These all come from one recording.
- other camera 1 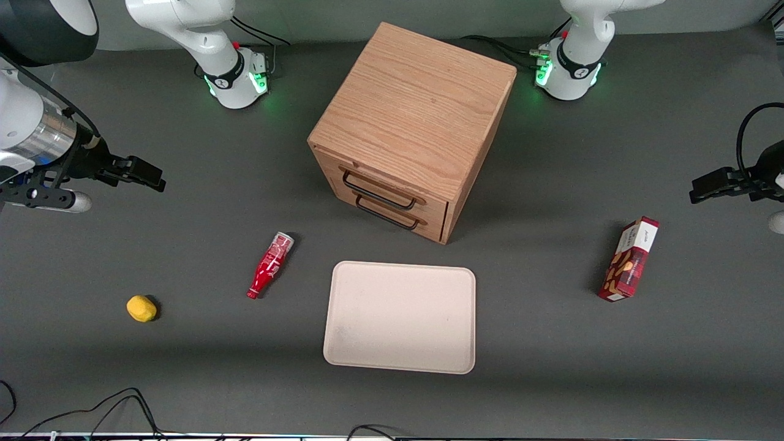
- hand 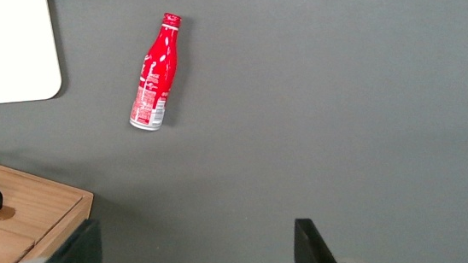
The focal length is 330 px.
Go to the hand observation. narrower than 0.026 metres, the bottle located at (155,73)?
no

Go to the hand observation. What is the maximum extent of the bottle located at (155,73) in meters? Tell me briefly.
About 0.192 metres.

